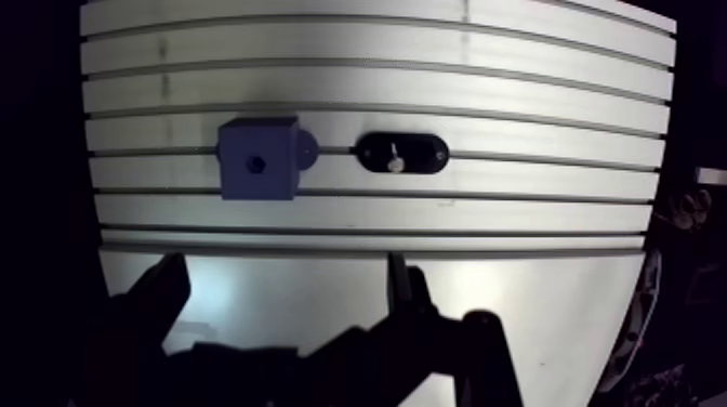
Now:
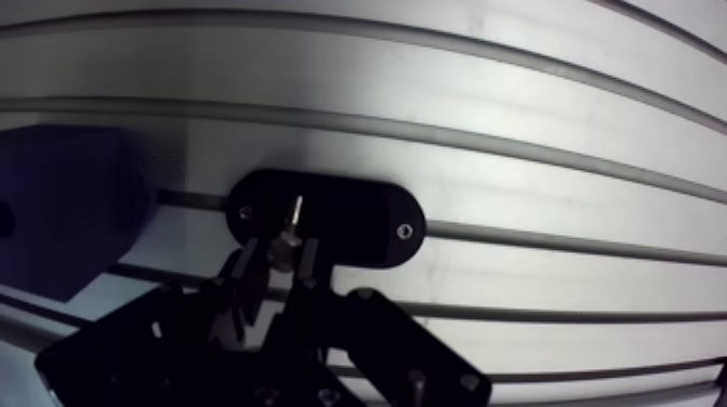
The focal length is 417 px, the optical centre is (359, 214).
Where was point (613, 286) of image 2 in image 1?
[550, 180]
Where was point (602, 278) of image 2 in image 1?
[542, 176]
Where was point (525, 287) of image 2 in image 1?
[501, 181]
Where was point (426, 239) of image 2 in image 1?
[450, 159]
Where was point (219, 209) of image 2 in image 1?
[352, 153]
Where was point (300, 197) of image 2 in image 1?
[393, 143]
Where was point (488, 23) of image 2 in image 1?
[470, 57]
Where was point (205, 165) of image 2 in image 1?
[343, 132]
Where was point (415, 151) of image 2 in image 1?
[442, 119]
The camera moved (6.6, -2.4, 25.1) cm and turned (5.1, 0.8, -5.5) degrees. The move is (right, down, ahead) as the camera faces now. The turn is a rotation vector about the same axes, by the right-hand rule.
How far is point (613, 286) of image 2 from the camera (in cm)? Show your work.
Same point in image 1: (550, 180)
Lens distortion: too large to triangulate
Estimated depth ≈ 23.8 cm
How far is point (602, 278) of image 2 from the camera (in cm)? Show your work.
Same point in image 1: (542, 176)
Lens distortion: too large to triangulate
Estimated depth ≈ 23.5 cm
